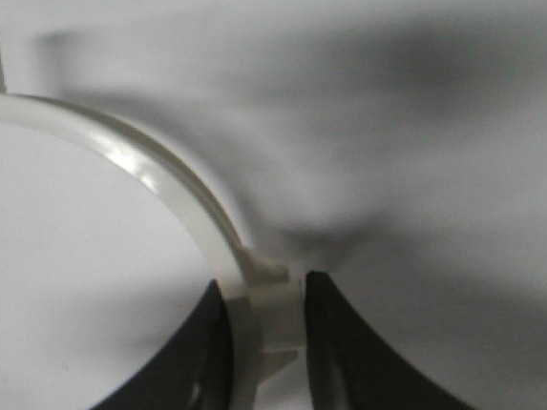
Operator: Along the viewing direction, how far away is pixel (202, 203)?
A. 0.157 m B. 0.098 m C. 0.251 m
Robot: B.
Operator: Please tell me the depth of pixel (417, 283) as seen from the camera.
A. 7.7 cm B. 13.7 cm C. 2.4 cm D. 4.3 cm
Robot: B.
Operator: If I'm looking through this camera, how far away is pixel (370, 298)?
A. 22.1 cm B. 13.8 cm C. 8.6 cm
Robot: B.
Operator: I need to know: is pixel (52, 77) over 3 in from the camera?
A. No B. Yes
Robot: B.
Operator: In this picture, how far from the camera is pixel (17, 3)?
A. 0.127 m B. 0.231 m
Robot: A.
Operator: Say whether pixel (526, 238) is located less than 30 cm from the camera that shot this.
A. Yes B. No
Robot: A.
